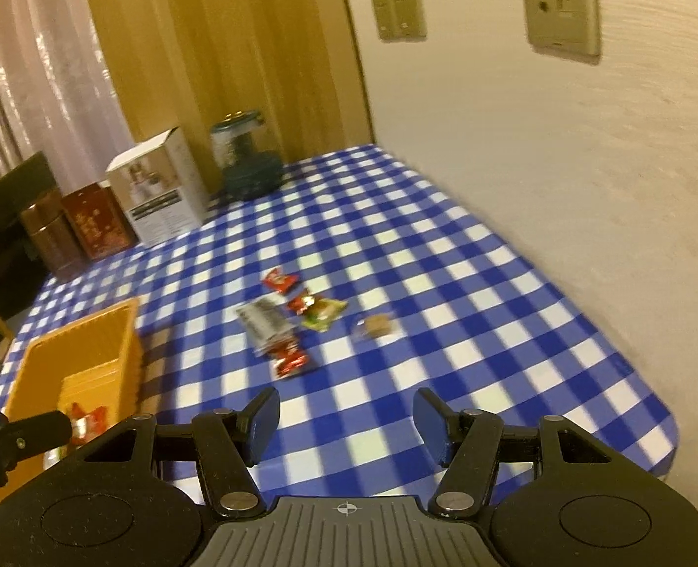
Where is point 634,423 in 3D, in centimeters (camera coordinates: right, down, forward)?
(24.0, 11.2, 22.2)

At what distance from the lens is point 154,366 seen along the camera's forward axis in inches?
15.63

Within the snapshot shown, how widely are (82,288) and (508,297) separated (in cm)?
74.0

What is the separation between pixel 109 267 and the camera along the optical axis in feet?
2.086

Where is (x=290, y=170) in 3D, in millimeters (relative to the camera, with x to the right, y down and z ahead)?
(-126, -246, 771)

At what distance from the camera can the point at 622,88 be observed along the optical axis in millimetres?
192

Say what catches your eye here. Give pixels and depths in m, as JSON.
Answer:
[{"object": "silver packet", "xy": [266, 323], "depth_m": 0.382}]

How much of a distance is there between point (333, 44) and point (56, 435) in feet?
2.611

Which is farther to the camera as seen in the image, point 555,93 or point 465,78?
point 465,78

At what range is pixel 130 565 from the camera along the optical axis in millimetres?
34

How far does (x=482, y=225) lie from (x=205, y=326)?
38.4cm

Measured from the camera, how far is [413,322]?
14.59 inches

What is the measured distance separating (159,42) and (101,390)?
25.39 inches

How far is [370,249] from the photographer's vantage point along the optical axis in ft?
1.597

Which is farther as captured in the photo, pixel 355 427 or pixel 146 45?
pixel 146 45

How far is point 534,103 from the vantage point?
11.80 inches

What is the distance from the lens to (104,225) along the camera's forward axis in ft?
2.060

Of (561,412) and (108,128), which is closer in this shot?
(561,412)
